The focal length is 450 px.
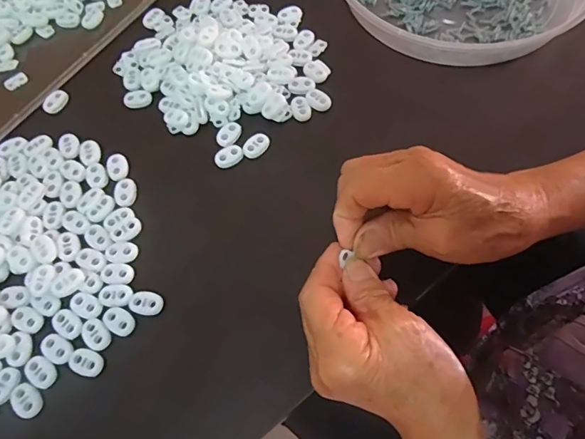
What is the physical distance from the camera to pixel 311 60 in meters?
0.39

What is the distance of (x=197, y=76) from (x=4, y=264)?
19.9cm

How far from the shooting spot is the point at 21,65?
16.56 inches

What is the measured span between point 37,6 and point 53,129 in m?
0.14

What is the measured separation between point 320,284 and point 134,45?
29.1cm

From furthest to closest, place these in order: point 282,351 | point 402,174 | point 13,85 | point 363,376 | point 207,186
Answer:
1. point 13,85
2. point 207,186
3. point 282,351
4. point 402,174
5. point 363,376

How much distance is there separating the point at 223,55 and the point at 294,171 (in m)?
0.12

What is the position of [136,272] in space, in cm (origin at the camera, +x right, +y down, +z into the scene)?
(-10.9, 3.7, 32.5)

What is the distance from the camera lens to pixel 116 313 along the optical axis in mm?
312

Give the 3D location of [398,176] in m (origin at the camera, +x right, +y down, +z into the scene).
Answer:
(0.057, -0.023, 0.241)

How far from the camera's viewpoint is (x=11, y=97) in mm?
403

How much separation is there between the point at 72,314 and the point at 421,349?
0.23 meters

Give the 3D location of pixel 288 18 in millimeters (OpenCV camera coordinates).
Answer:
(-3, -182, 413)

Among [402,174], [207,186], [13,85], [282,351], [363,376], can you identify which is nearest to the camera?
[363,376]

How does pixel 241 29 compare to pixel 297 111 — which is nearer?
pixel 297 111

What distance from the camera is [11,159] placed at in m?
0.37

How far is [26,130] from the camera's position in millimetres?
385

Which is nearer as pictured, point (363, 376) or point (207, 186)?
point (363, 376)

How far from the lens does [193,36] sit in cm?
39.9

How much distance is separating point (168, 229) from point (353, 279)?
0.15 meters

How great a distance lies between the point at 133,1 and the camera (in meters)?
0.44

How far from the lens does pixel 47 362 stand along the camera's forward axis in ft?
0.99

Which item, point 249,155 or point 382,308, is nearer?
point 382,308
